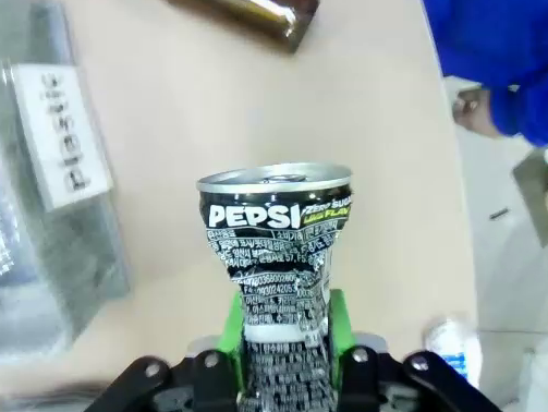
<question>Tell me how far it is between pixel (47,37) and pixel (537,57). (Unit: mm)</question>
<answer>It comes to 460 millimeters.</answer>
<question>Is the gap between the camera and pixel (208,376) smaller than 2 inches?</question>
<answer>No.</answer>
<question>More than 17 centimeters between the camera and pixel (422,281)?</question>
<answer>Yes.</answer>
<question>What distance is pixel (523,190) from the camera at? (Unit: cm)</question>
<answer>Roughly 124.5 centimeters.</answer>
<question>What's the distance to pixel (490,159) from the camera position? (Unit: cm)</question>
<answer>That's 121.6 centimeters.</answer>
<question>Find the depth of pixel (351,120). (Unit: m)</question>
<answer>Roughly 0.313 meters from the viewpoint.</answer>
